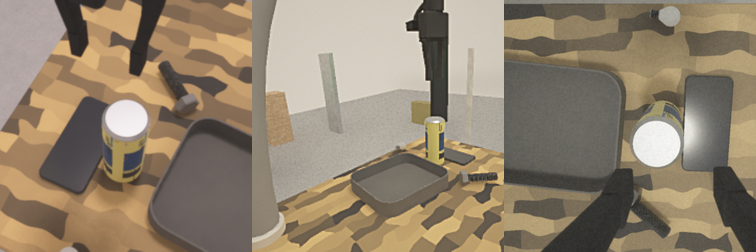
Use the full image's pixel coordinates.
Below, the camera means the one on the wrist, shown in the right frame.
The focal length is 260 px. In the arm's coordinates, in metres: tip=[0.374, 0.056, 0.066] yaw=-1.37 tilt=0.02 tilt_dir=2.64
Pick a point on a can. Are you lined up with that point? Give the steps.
Can: pixel (658, 136)
Going straight down, the gripper lands at: (673, 133)
Offset right in the picture ~ -0.015 m
Offset up in the picture ~ -0.002 m
Picture right, in the arm's axes = (cos(yaw), sin(yaw)) = (cos(-1.37), sin(-1.37)) = (0.199, -0.980)
Picture up, in the arm's axes = (-sin(yaw), cos(yaw)) = (0.980, 0.199)
Move = offset right * picture right + offset up * picture up = -0.015 * (0.199, -0.980) + (-0.002) * (0.980, 0.199) = (-0.005, 0.014) m
Goal = tip + move = (0.374, 0.056) + (-0.005, 0.014) = (0.369, 0.070) m
Distance to move = sqrt((-0.005)**2 + 0.014**2) = 0.015 m
Lined up (within 0.02 m)? 0.015 < 0.02, so yes
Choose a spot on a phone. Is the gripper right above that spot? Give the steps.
Phone: pixel (706, 122)
Going straight down, the gripper lands at: (673, 133)
Offset right in the picture ~ 0.047 m
Offset up in the picture ~ -0.016 m (measured parallel to the ground, though from here the point appears above the landing spot)
Picture right, in the arm's axes = (cos(yaw), sin(yaw)) = (cos(-1.37), sin(-1.37)) = (0.199, -0.980)
Picture up, in the arm's axes = (-sin(yaw), cos(yaw)) = (0.980, 0.199)
Move = offset right * picture right + offset up * picture up = 0.047 * (0.199, -0.980) + (-0.016) * (0.980, 0.199) = (-0.006, -0.049) m
Goal = tip + move = (0.374, 0.056) + (-0.006, -0.049) = (0.368, 0.007) m
Distance to move = sqrt((-0.006)**2 + (-0.049)**2) = 0.049 m
Lined up (within 0.02 m)? 0.049 >= 0.02, so no
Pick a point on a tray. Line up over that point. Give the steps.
Tray: pixel (549, 125)
Going straight down, the gripper lands at: (673, 133)
Offset right in the picture ~ -0.184 m
Offset up in the picture ~ -0.017 m (measured parallel to the ground, though from here the point appears above the landing spot)
Picture right, in the arm's axes = (cos(yaw), sin(yaw)) = (cos(-1.37), sin(-1.37)) = (0.199, -0.980)
Picture up, in the arm's axes = (-sin(yaw), cos(yaw)) = (0.980, 0.199)
Move = offset right * picture right + offset up * picture up = -0.184 * (0.199, -0.980) + (-0.017) * (0.980, 0.199) = (-0.053, 0.177) m
Goal = tip + move = (0.374, 0.056) + (-0.053, 0.177) = (0.321, 0.233) m
Distance to move = sqrt((-0.053)**2 + 0.177**2) = 0.185 m
Lined up to begin with (within 0.02 m)? 0.185 >= 0.02, so no
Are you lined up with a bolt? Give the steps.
Bolt: pixel (649, 217)
Going straight down, the gripper lands at: (673, 133)
Offset right in the picture ~ -0.039 m
Offset up in the picture ~ -0.154 m
Picture right, in the arm's axes = (cos(yaw), sin(yaw)) = (cos(-1.37), sin(-1.37)) = (0.199, -0.980)
Picture up, in the arm's axes = (-sin(yaw), cos(yaw)) = (0.980, 0.199)
Move = offset right * picture right + offset up * picture up = -0.039 * (0.199, -0.980) + (-0.154) * (0.980, 0.199) = (-0.159, 0.008) m
Goal = tip + move = (0.374, 0.056) + (-0.159, 0.008) = (0.215, 0.064) m
Distance to move = sqrt((-0.159)**2 + 0.008**2) = 0.159 m
Lined up (within 0.02 m)? 0.159 >= 0.02, so no
